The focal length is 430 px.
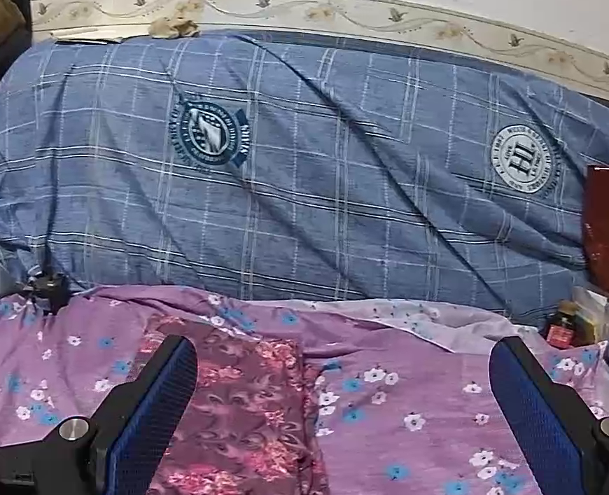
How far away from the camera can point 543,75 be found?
2.940 ft

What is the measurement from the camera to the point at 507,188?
0.656 m

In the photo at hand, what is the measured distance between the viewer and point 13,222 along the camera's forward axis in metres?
0.649

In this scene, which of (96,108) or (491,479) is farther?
(96,108)

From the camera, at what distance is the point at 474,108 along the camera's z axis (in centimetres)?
67.2

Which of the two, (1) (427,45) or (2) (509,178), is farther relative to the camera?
(1) (427,45)

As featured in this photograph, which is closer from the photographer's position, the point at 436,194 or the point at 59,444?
the point at 59,444

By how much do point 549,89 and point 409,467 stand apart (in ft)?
2.319

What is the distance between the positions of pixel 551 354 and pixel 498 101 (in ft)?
1.451

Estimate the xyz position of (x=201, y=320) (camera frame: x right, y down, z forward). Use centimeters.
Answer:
(-15.3, 10.9, 62.7)

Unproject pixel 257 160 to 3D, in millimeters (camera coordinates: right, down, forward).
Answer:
(-75, -135, 666)

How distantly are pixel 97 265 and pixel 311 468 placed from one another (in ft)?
1.563

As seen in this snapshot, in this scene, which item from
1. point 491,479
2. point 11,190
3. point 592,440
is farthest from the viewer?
point 11,190

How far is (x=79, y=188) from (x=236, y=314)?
347mm

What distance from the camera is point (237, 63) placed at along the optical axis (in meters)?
0.670

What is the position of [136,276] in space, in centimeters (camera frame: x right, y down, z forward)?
(-27.6, 5.0, 67.0)

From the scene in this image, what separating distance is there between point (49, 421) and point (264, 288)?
0.384 meters

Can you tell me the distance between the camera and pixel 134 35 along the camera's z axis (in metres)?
0.799

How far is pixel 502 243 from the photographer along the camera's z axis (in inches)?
26.24

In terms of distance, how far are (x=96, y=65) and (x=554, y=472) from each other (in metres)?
0.820

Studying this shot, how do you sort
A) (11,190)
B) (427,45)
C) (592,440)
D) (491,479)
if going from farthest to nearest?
(427,45) → (11,190) → (491,479) → (592,440)

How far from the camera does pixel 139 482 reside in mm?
81

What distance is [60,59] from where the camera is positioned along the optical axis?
2.186 feet
